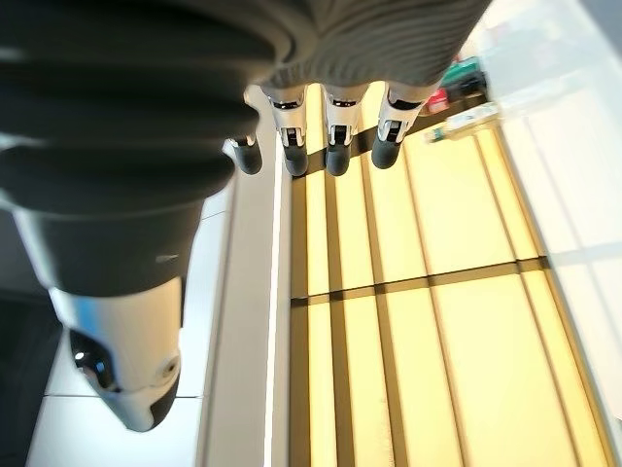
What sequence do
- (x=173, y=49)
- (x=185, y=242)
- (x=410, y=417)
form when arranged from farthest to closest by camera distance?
(x=410, y=417), (x=185, y=242), (x=173, y=49)

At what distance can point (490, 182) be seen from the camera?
2.723 ft

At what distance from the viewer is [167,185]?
0.191 feet

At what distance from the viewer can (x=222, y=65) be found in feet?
0.180

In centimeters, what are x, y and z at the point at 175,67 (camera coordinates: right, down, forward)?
(-2.0, -3.0, 5.1)

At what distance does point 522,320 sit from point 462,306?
12.7 centimetres

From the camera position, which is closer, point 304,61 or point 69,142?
point 69,142

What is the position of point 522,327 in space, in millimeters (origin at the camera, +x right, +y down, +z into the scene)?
(517, 180, 708)

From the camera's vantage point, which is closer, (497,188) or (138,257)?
(138,257)

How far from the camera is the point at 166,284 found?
0.233 ft

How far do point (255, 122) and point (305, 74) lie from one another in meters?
0.028

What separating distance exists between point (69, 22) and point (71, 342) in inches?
2.57

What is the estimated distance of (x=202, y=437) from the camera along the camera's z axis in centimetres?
69.6

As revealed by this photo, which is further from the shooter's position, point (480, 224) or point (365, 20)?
point (480, 224)

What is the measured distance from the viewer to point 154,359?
0.256 feet

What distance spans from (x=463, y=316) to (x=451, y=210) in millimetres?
292

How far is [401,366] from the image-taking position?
0.829m

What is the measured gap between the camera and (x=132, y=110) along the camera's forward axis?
0.165 ft

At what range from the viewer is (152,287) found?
2.69 inches

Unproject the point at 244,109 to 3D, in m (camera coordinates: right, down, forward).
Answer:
(-0.011, -0.029, 0.064)

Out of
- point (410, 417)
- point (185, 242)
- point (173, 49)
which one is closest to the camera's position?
point (173, 49)

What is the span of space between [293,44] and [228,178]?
1.24 inches

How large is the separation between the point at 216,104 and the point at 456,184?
3.149 feet
